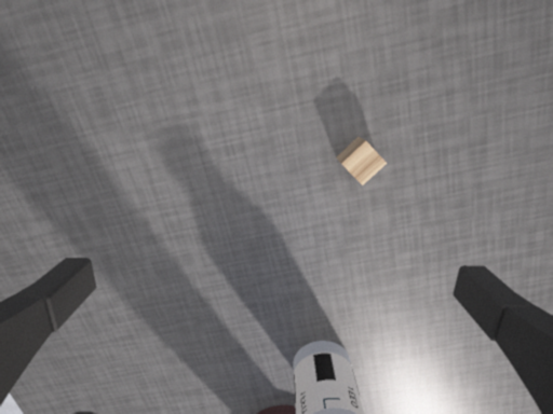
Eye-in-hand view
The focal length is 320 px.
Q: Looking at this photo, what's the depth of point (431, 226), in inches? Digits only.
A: 11.1
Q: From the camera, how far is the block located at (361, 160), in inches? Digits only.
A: 9.4
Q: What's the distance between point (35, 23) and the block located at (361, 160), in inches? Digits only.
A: 10.0
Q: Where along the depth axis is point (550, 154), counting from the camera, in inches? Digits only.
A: 10.3
